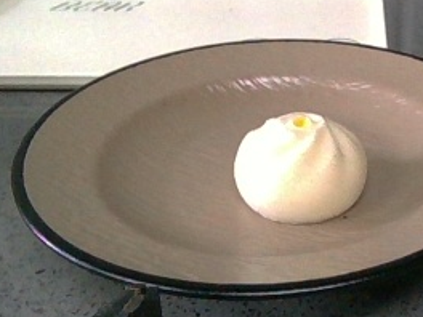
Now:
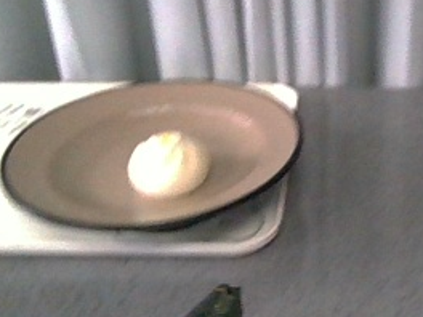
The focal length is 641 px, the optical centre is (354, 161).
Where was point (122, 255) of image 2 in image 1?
hidden
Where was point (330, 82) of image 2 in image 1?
out of view
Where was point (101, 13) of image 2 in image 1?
out of view
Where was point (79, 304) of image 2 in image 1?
hidden
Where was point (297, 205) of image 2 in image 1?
hidden
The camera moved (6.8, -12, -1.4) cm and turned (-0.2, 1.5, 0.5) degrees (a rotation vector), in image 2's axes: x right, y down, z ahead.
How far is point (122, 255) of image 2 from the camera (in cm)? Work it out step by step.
Match in image 1: hidden, so can't triangulate
Depth by eye ~ 46.3 cm
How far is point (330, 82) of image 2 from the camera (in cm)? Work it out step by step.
Match in image 1: out of view, so can't triangulate
Depth by eye ~ 73.0 cm
